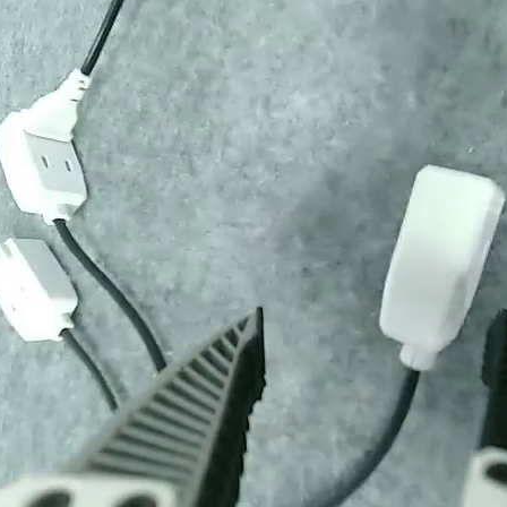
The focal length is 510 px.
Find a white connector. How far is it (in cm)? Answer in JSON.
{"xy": [441, 247], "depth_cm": 12.8}
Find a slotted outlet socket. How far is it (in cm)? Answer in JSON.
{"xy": [42, 168], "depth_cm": 20.4}
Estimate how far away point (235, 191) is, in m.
0.178
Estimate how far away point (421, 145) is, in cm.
15.0
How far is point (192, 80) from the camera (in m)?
0.183
